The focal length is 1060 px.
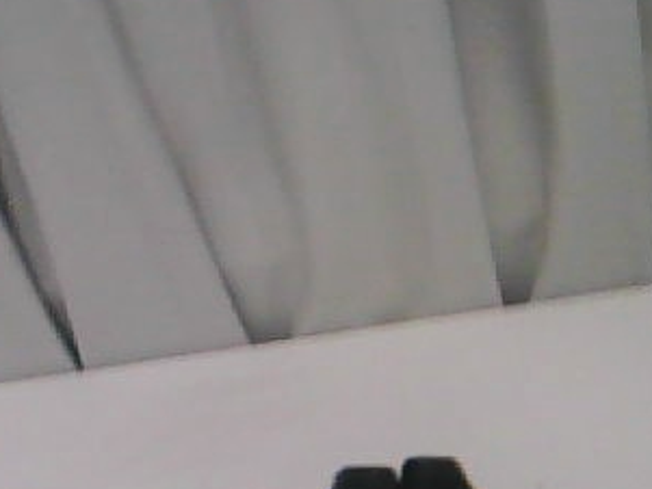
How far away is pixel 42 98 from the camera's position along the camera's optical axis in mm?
629

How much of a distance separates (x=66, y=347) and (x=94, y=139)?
0.490ft

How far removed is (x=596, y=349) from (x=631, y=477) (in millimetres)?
128

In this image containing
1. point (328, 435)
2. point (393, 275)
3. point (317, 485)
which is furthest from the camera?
point (393, 275)

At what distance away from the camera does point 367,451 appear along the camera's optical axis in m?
0.556

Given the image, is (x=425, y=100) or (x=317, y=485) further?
(x=425, y=100)

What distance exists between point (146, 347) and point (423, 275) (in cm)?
18.6

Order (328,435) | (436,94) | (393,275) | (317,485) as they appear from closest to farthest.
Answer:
(317,485), (328,435), (436,94), (393,275)

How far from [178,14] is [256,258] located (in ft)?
0.513

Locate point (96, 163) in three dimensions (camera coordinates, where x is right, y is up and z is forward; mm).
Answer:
(-134, 47, 644)

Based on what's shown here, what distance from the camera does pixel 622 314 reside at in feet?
2.115

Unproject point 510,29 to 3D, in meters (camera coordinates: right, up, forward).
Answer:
(0.107, 0.125, 0.619)

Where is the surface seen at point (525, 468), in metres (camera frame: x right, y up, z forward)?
(0.099, -0.111, 0.517)

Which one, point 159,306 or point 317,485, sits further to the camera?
point 159,306

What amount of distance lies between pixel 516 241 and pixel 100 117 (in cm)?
26.5

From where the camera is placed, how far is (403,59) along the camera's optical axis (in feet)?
2.021

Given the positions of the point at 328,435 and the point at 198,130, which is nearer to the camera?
the point at 328,435

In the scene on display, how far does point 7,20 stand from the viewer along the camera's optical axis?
0.613 metres

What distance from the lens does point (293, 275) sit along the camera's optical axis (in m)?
0.684

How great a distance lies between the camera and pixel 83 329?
0.692 m

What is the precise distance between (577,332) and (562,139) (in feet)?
0.384

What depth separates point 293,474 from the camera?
0.549 m

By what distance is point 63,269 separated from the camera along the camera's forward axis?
26.51 inches
